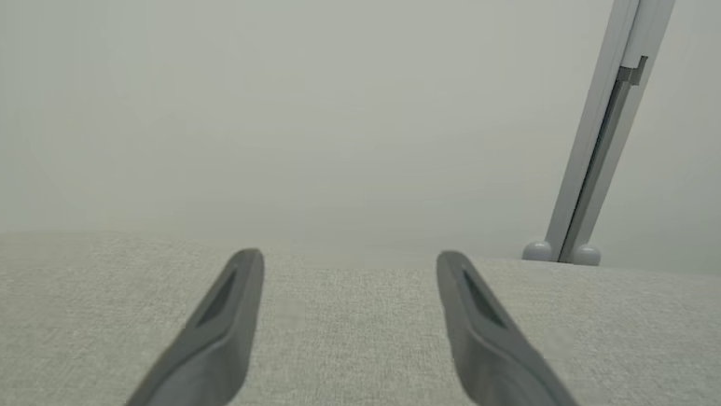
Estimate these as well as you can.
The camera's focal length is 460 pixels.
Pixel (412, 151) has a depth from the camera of 62.9 cm.
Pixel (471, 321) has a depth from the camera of 8.1 cm.
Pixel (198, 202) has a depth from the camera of 68.7 cm.
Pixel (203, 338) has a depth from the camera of 7.6 cm.
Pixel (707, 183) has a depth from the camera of 62.2 cm.
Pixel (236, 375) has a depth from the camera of 8.0 cm.
